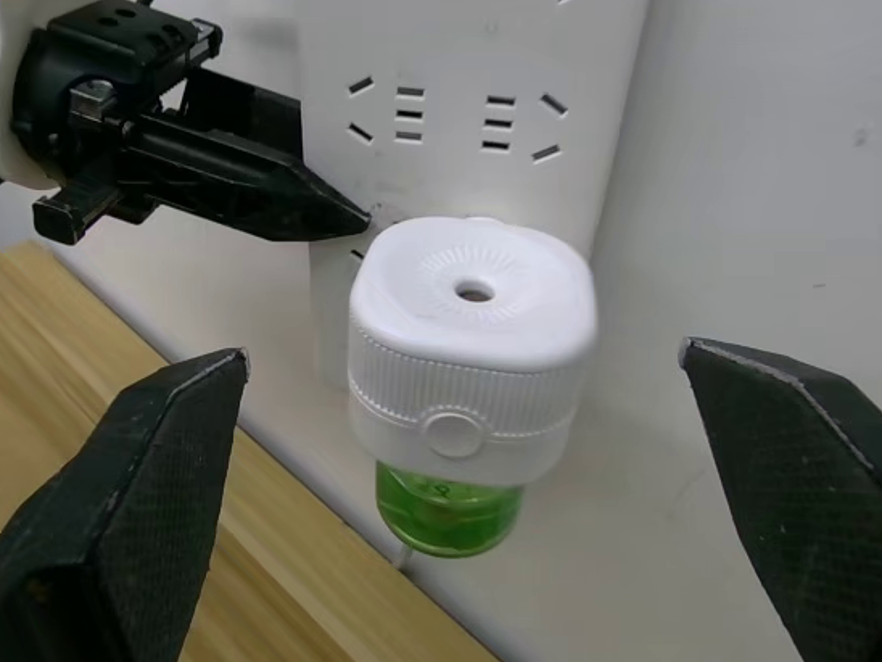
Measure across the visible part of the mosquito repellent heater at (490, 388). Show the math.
Physical span ≈ 4.9 cm
Edges: (350, 383), (580, 392)
Span in the image = sqrt((580 - 350)^2 + (392 - 383)^2) = 230 px
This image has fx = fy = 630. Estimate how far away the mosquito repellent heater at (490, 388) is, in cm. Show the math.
Distance from the camera = focal length * physical span / span in the image = 630 * 4.9 / 230 = 13.4 cm
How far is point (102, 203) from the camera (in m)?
0.176
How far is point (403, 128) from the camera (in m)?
0.169
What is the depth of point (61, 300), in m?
0.561
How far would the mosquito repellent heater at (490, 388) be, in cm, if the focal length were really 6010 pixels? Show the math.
Distance from the camera = focal length * physical span / span in the image = 6010 * 4.9 / 230 = 128.0 cm
